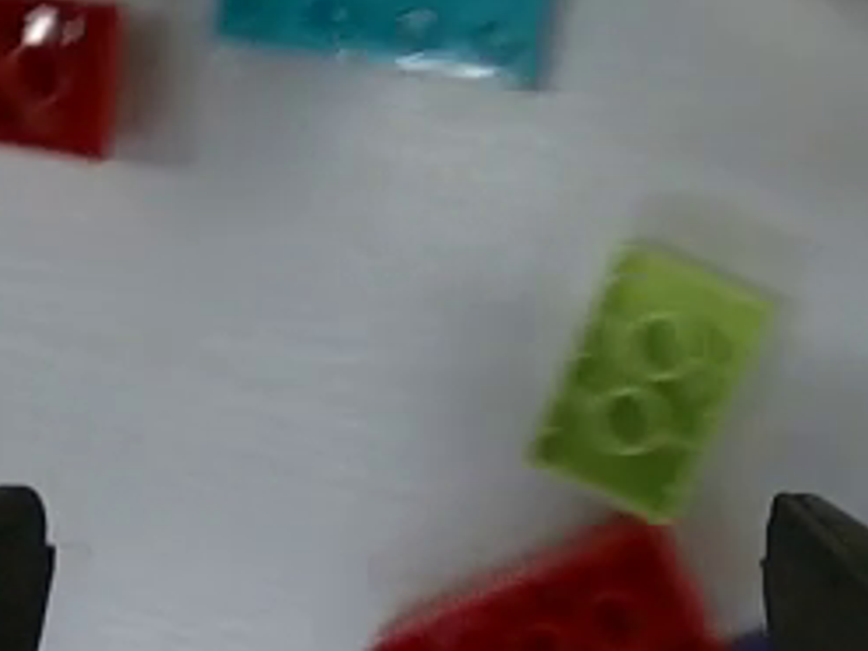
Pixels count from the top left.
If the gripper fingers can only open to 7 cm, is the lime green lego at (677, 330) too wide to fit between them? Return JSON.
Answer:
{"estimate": false}
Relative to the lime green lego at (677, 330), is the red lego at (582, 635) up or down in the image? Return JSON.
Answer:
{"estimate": "down"}
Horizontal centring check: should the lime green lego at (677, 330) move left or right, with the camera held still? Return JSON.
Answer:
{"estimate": "left"}
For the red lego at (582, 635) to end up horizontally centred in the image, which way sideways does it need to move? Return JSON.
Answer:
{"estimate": "left"}
